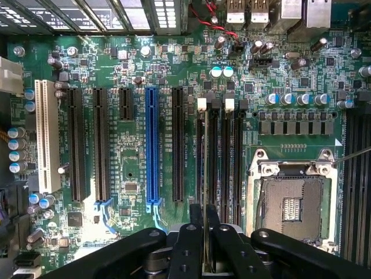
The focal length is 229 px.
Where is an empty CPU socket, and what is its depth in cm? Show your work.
Pixel: (293, 206)
Opposite edges: (246, 194), (330, 194)
Size in the image = 330 - 246 = 84 px
Actual size ~ 7.2 cm
Distance = focal length * actual size / size in the image = 229 * 7.2 / 84 = 19.6 cm
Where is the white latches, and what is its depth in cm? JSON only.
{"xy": [202, 104], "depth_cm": 16.6}
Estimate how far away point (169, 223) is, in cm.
19.1
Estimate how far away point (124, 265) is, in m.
0.09
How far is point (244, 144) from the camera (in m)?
0.19
